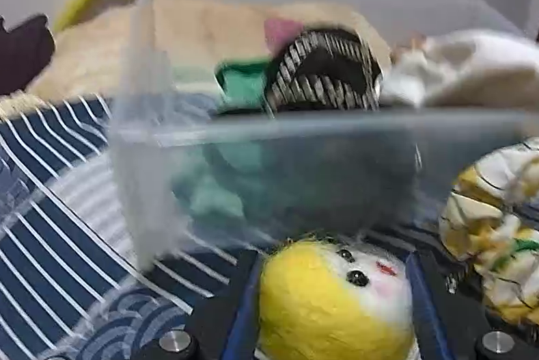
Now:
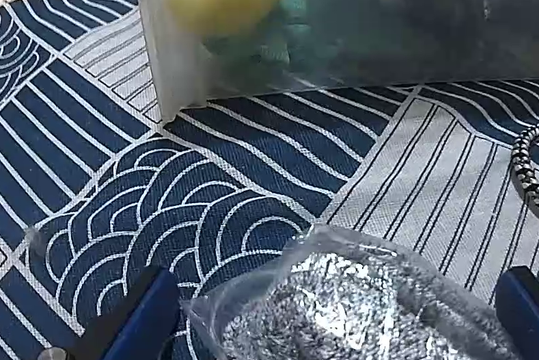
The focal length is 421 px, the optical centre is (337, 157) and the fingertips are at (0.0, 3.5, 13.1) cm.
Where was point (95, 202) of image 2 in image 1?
[92, 343]
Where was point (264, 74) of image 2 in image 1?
[226, 229]
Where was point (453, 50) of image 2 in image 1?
[393, 199]
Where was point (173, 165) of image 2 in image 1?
[155, 314]
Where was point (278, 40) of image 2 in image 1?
[238, 199]
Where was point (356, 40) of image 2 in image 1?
[306, 205]
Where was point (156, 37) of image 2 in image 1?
[130, 196]
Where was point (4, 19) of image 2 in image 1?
out of view
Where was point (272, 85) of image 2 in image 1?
[234, 239]
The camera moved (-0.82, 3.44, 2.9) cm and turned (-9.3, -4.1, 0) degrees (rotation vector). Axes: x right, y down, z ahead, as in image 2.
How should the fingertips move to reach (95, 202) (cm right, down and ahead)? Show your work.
In image 1: (92, 343)
Lens distortion: too large to triangulate
Estimated depth ≈ 12.2 cm
Right of the camera ≈ -8.0 cm
Down from the camera ≈ 1.5 cm
From the fingertips = (right, down, depth) - fingertips = (-8.0, 1.5, 12.2) - (0.0, 3.5, 13.1) = (-8.0, -2.0, -0.9) cm
Would closing now pinch that exact spot? no
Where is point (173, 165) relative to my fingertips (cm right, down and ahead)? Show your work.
In image 1: (155, 314)
Lens distortion: too large to triangulate
Estimated depth ≈ 13.7 cm
Right of the camera ≈ -5.6 cm
Down from the camera ≈ 0.3 cm
From the fingertips = (right, down, depth) - fingertips = (-5.6, 0.3, 13.7) - (0.0, 3.5, 13.1) = (-5.6, -3.2, 0.6) cm
Would closing now pinch that exact spot? no
